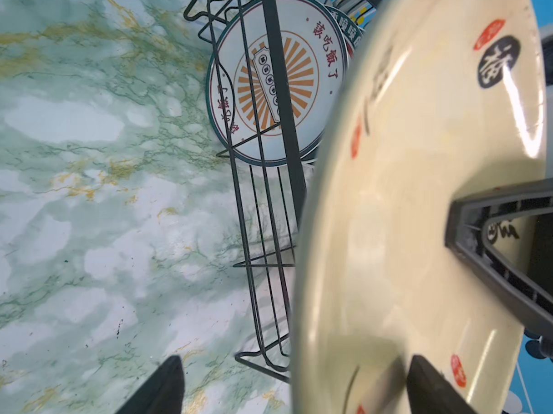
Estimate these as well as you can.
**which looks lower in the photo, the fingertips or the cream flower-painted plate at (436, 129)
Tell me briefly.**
In the photo, the fingertips appear lower than the cream flower-painted plate at (436, 129).

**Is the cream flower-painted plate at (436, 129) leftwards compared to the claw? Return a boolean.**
false

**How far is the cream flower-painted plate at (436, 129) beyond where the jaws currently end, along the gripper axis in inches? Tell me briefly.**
The cream flower-painted plate at (436, 129): 1.1 inches.

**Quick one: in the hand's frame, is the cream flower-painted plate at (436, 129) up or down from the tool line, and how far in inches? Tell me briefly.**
Just 2.5 inches up.

